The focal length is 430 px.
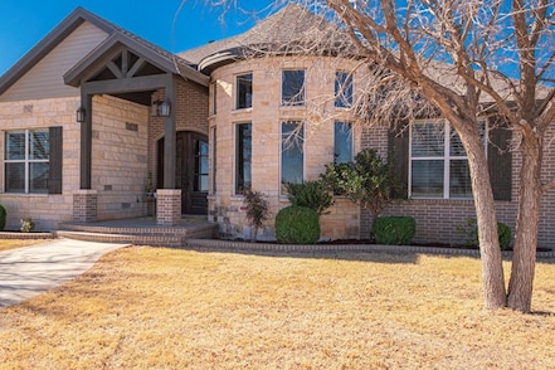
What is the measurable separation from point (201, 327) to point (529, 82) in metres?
4.67

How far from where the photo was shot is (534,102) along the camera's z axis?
548 cm

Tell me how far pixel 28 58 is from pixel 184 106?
4.60 m

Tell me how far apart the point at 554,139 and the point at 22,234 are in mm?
12651

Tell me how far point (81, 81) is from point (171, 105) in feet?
9.68

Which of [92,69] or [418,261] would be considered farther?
[92,69]

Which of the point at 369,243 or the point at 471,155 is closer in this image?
the point at 471,155

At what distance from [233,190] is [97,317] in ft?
20.9

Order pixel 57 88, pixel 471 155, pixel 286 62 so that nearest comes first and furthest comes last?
pixel 471 155
pixel 286 62
pixel 57 88

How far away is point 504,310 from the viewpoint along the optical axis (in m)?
5.20

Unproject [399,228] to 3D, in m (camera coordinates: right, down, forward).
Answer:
(2.66, 0.97, 9.82)

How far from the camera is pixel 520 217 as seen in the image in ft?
17.7

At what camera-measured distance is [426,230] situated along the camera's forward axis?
10683mm

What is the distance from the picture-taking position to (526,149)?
5.32m

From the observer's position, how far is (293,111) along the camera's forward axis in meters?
10.3

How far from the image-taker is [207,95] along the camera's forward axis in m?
12.8

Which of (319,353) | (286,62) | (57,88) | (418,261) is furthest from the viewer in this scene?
(57,88)

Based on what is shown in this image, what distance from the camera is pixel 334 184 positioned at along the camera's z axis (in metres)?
9.98

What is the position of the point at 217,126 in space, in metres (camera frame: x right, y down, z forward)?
(-1.61, -1.54, 11.27)

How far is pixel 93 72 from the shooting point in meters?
11.0

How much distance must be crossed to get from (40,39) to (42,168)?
3667 mm

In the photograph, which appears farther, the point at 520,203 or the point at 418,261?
the point at 418,261

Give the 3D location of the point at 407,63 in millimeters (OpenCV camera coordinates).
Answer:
(1460, -1384, 5135)
